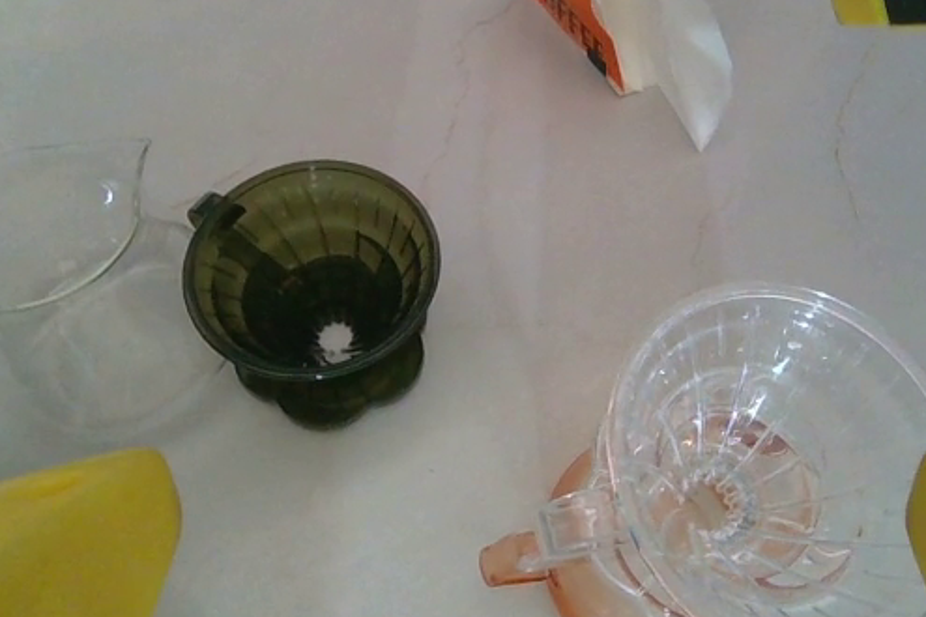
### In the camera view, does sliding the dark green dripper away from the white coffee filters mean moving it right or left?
Left

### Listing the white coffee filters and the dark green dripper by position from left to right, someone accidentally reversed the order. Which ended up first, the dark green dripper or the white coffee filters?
The white coffee filters

